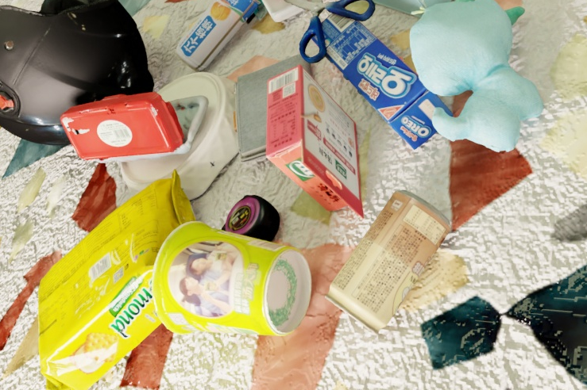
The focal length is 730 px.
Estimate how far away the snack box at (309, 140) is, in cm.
72.8
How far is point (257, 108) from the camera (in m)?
0.85
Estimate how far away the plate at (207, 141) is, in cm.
95.3
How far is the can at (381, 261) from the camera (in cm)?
63.1
